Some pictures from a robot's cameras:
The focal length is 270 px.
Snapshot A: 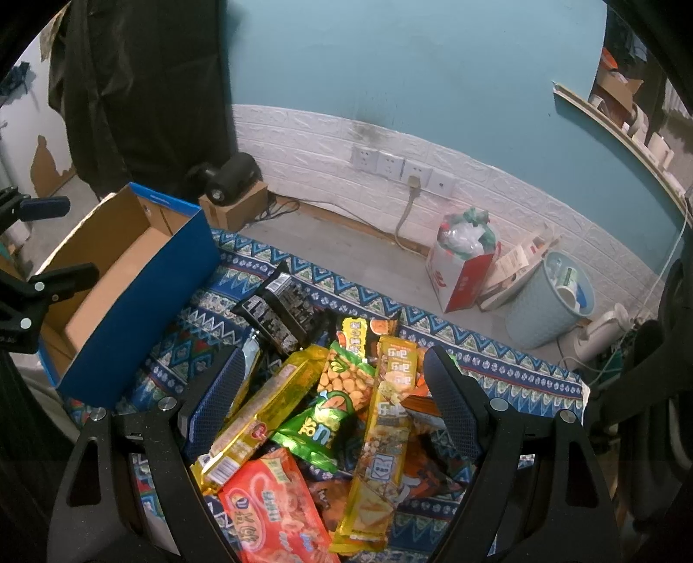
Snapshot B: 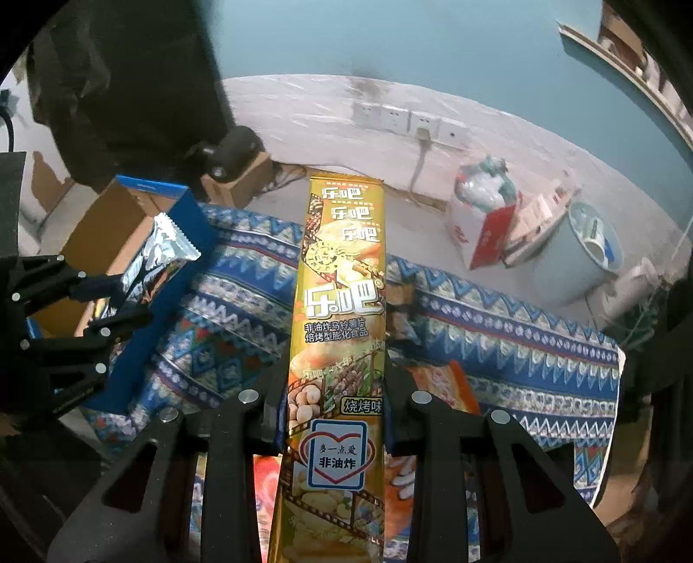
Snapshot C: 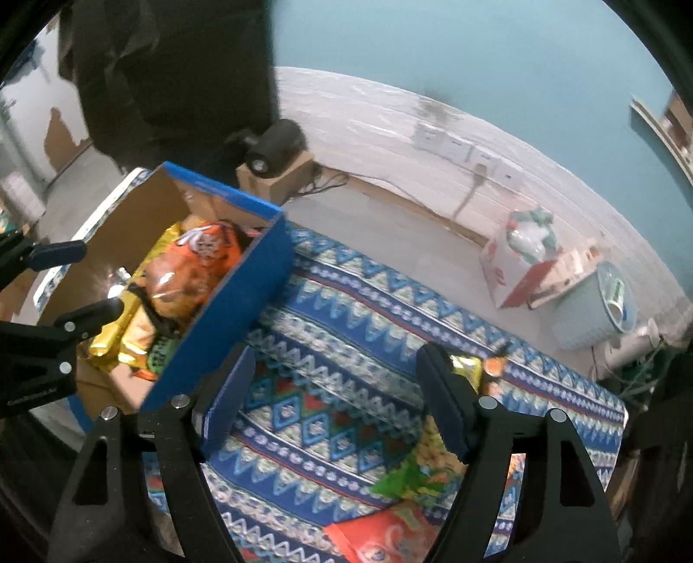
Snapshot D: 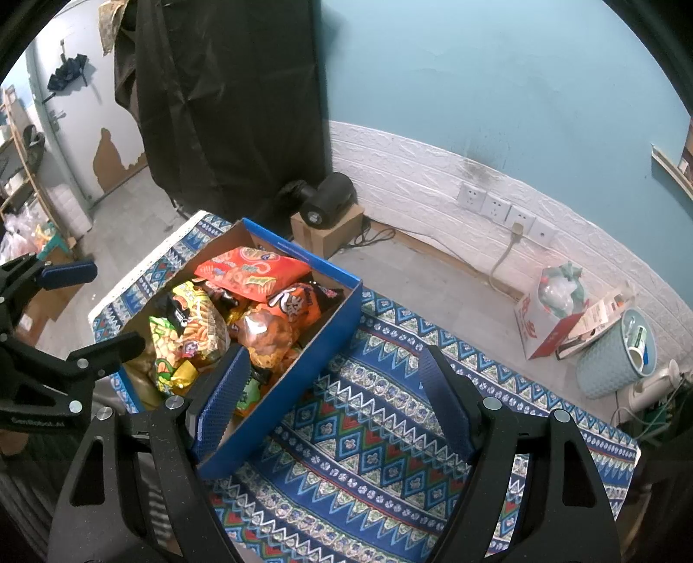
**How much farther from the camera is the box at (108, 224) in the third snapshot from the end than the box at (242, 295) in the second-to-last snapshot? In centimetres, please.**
9.6

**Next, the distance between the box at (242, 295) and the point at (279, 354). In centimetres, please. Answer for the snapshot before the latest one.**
8.1

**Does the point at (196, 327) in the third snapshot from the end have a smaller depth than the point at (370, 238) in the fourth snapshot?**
yes

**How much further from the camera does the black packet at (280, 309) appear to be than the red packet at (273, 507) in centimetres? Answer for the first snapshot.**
11.0

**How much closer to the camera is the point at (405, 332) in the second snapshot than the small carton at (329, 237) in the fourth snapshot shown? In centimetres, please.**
67.6

